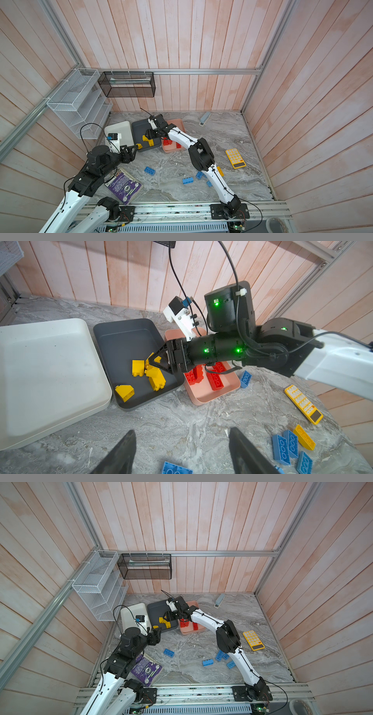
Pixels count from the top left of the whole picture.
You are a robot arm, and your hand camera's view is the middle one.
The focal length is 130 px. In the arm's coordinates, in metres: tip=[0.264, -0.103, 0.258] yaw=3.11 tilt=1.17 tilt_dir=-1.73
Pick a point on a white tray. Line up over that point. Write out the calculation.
White tray: pixel (40, 372)
Going straight down, the gripper lands at: (148, 464)
Offset right in the image ≈ -0.278 m
Offset up in the image ≈ 0.163 m
Image right, in the arm's axes = (cos(yaw), sin(yaw)) = (cos(3.11), sin(3.11)) = (-1.000, 0.032)
Image up, in the arm's axes = (-sin(yaw), cos(yaw)) = (-0.032, -1.000)
Move = offset right * image right + offset up * image up = -0.278 * (-1.000, 0.032) + 0.163 * (-0.032, -1.000) = (0.273, -0.172) m
Target = tip + move = (0.264, -0.103) + (0.273, -0.172) = (0.537, -0.275) m
Distance to move = sqrt(0.273^2 + (-0.172)^2) = 0.323 m
Lined up to begin with (within 0.02 m)? 0.323 >= 0.02, so no
